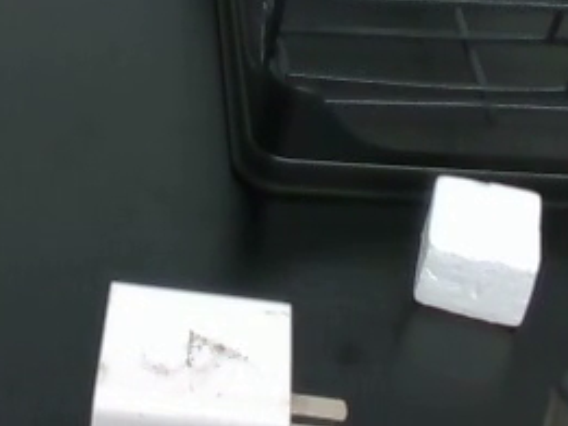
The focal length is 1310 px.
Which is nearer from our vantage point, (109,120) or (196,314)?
(196,314)

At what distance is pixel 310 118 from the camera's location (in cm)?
45.9

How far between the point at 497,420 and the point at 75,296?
134mm

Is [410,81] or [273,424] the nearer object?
[273,424]

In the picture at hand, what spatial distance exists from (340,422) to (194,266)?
8.4 centimetres

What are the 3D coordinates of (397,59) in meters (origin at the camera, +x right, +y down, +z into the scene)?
(0.045, -0.061, 0.525)

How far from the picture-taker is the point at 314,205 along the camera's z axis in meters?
0.468

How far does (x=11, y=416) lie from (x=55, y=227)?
3.23 inches

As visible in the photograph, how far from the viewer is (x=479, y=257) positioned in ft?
1.399

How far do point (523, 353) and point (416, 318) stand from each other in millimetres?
34

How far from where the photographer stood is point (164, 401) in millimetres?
359

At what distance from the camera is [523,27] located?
55.8 cm

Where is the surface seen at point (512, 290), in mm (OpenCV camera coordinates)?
(72, 24, 431)

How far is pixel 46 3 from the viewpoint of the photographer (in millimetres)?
543

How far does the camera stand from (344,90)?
1.555ft

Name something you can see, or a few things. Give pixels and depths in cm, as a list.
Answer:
- rack (495, 138): 48.2 cm

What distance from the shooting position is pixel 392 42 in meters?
0.534
